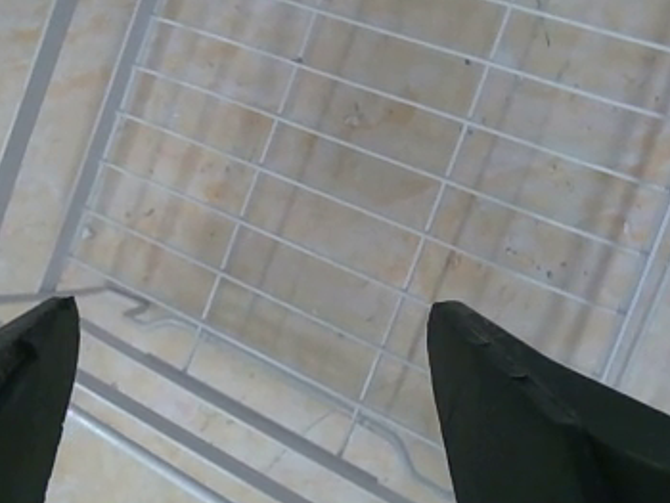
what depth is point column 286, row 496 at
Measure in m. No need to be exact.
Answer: Roughly 0.39 m
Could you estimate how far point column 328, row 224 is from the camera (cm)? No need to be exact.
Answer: Roughly 39 cm
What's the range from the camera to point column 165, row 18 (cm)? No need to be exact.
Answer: Roughly 42 cm
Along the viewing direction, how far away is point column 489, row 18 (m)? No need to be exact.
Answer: Roughly 0.37 m
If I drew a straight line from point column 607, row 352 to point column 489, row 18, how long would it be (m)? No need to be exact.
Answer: Roughly 0.17 m
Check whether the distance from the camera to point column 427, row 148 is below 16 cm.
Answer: No
